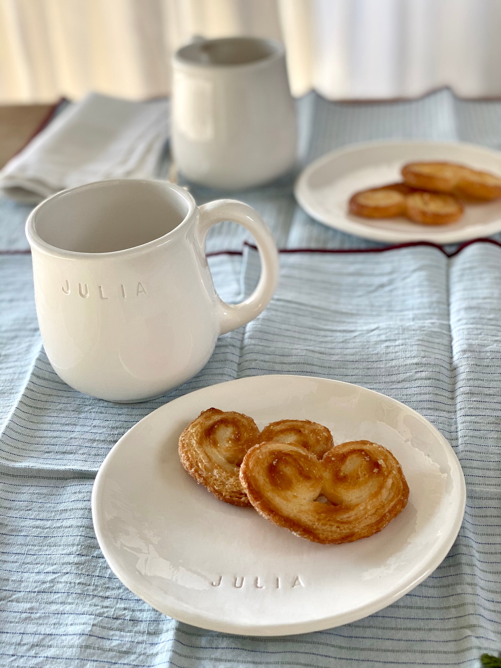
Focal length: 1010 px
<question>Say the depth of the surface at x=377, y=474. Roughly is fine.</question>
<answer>0.49 m from the camera.</answer>
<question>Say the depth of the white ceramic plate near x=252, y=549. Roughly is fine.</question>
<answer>0.48 m from the camera.</answer>
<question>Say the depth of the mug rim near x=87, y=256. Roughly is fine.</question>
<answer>0.53 m from the camera.</answer>
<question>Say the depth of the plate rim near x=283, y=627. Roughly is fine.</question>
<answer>0.44 m from the camera.</answer>
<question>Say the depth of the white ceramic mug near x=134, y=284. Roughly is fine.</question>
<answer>0.54 m from the camera.</answer>
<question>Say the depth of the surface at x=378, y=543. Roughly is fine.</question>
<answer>0.48 m from the camera.</answer>
